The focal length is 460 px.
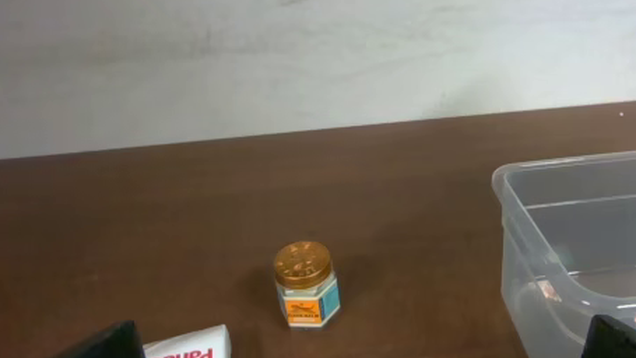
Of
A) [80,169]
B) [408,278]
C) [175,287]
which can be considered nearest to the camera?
[408,278]

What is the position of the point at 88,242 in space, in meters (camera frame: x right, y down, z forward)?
(-0.216, 0.061, 0.456)

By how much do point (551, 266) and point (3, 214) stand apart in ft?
1.811

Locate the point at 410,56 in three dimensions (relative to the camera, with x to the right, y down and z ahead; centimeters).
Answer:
(12.0, -15.8, 57.7)

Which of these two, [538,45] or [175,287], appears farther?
[538,45]

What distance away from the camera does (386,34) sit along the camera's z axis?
0.566 m

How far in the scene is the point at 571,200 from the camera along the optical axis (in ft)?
0.937

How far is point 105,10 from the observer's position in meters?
0.569

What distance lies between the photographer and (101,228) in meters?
0.473

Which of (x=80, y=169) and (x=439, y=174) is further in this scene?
(x=80, y=169)

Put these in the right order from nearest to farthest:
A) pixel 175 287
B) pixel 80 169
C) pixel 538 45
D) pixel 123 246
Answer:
1. pixel 175 287
2. pixel 123 246
3. pixel 538 45
4. pixel 80 169

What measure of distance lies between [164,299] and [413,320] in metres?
0.194

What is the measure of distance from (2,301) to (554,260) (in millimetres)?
418

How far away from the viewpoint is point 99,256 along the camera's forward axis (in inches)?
17.00

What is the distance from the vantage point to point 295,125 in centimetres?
62.7

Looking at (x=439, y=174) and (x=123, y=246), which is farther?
(x=439, y=174)

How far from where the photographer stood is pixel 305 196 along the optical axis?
18.72 inches

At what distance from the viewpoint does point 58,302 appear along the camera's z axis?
15.09 inches

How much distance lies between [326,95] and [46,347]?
15.95 inches

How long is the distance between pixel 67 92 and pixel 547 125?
616 millimetres

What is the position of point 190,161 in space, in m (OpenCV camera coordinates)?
(-0.156, -0.022, 0.586)

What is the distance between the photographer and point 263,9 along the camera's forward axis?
1.837 ft

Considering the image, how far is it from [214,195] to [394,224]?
0.667 ft
